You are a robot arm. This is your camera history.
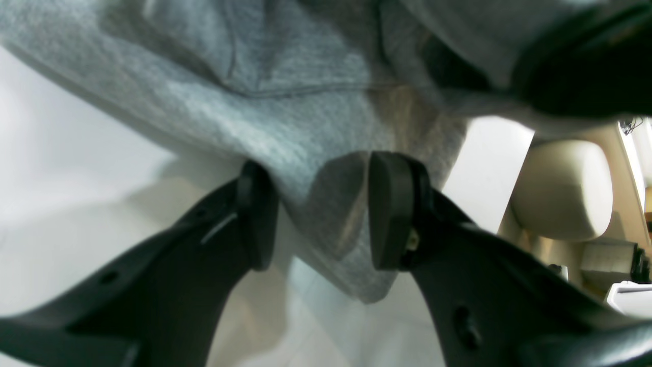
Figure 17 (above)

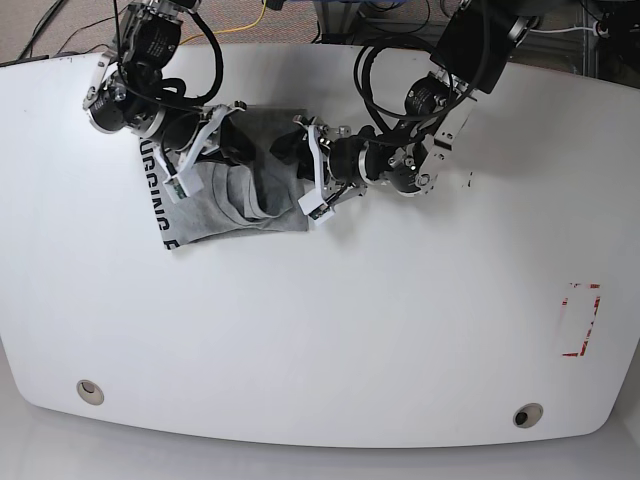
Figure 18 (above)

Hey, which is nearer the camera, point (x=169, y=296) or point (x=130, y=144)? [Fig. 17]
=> point (x=169, y=296)
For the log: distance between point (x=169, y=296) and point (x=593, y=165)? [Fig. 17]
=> Approximately 1965mm.
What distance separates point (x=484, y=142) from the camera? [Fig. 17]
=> Approximately 214mm.
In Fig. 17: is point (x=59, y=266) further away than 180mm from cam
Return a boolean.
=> False
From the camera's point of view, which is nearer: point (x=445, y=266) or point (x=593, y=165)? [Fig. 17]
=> I'd say point (x=445, y=266).
